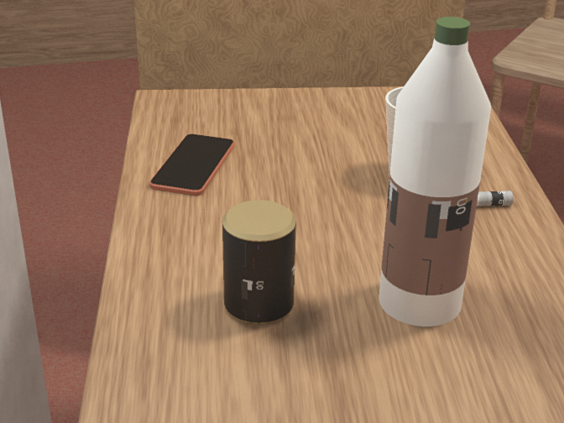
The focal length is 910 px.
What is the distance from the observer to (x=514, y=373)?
0.88m

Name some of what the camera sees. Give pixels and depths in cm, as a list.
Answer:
- phone (192, 164): 121.3 cm
- battery (494, 198): 113.9 cm
- can (258, 261): 89.5 cm
- bottle (434, 182): 85.4 cm

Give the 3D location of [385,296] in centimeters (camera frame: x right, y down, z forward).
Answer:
(10.8, 8.9, 95.5)

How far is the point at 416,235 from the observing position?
0.89 meters

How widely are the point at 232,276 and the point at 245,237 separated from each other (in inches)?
2.11

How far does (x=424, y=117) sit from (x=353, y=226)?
30.0cm

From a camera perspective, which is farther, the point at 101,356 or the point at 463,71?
the point at 101,356

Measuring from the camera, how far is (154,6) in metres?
1.55

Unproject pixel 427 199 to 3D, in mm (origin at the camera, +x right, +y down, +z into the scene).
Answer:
(138, -12, 865)

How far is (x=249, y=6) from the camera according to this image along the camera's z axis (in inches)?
61.55

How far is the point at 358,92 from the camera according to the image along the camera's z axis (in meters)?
1.44

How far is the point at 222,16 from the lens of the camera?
157.0cm

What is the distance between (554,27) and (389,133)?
1539 mm

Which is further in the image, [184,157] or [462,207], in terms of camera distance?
[184,157]

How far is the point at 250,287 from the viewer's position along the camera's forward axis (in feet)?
2.99

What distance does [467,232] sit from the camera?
2.953ft

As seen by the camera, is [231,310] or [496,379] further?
[231,310]

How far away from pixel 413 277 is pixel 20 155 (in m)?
2.12
